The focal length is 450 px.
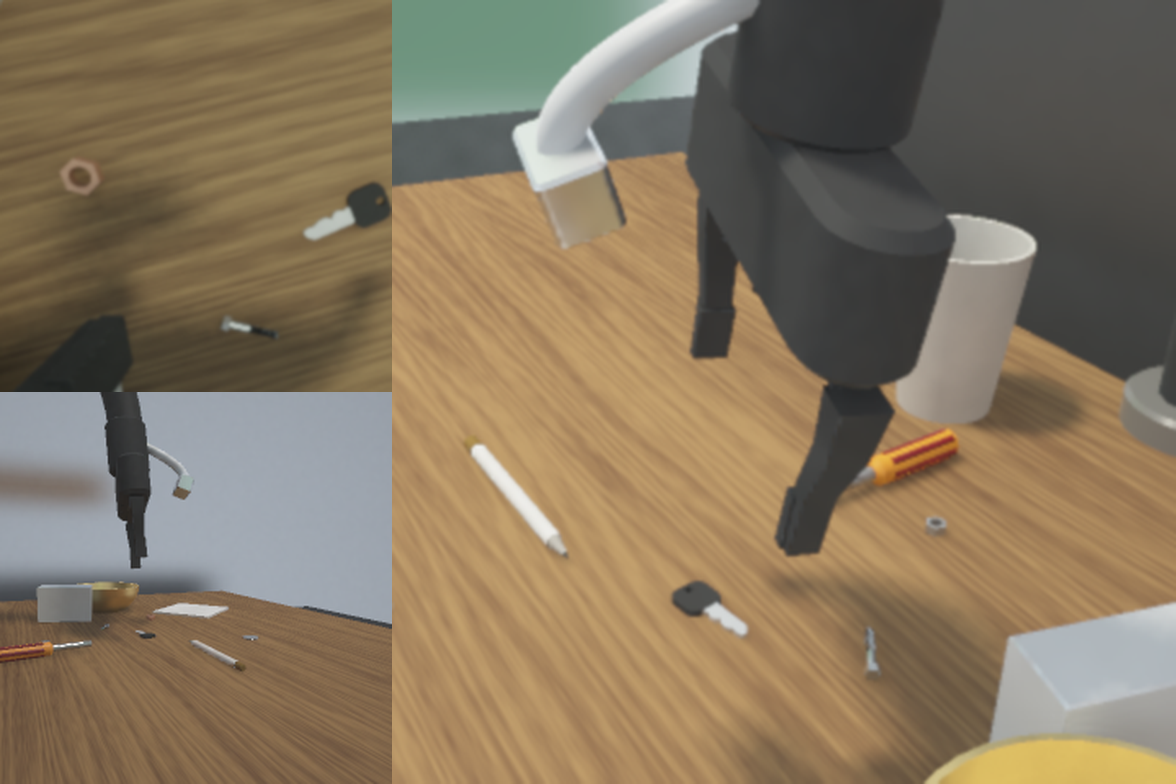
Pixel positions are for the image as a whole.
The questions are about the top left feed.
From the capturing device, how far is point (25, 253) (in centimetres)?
22.2

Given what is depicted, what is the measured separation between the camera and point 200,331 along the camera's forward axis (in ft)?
0.728

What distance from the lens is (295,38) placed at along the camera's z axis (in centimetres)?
18.6

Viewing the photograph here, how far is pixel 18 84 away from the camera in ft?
0.672
